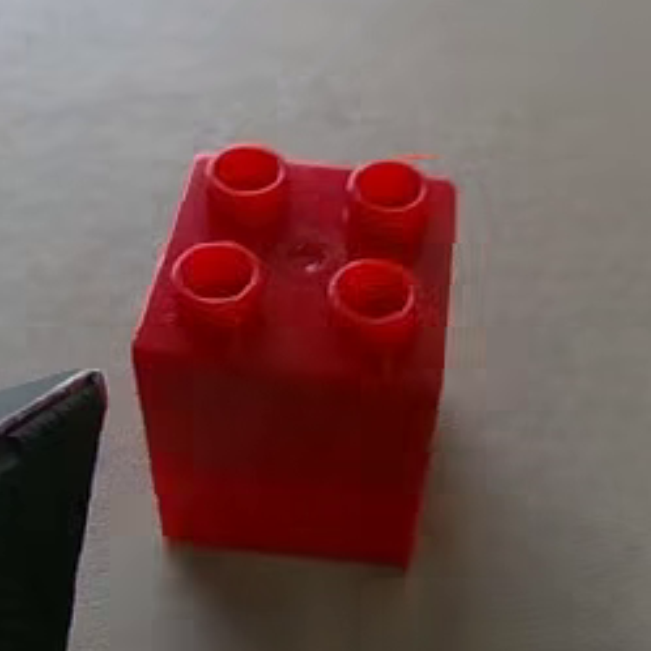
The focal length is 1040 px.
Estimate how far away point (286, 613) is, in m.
0.119
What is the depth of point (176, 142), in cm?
16.7
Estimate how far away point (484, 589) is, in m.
0.121
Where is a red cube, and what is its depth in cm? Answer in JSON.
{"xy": [294, 325], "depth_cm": 10.4}
